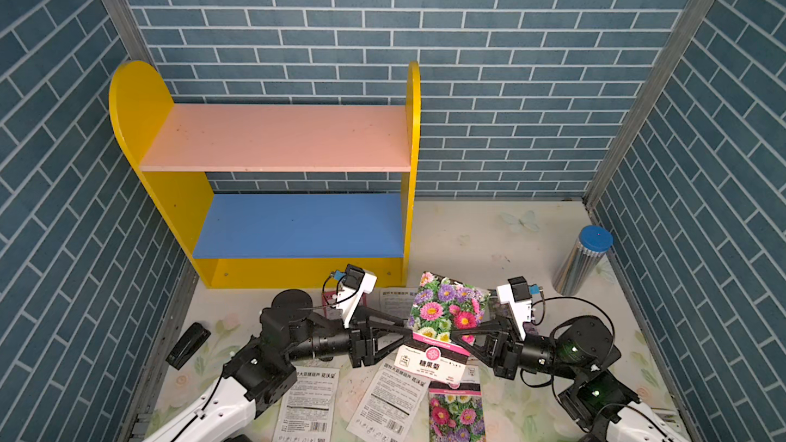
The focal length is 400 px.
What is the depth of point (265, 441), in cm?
80.3
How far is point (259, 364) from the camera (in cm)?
56.9
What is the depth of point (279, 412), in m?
0.830
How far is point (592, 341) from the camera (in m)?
0.555
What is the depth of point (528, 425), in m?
0.826
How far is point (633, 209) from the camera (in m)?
1.069
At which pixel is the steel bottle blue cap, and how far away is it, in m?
(584, 255), 0.901 m
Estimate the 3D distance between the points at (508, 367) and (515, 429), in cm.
31.2
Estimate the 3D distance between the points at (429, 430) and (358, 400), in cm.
15.9
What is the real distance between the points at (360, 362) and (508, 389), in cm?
43.5
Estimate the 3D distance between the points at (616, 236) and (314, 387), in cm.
92.4
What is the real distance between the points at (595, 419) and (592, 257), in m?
0.423
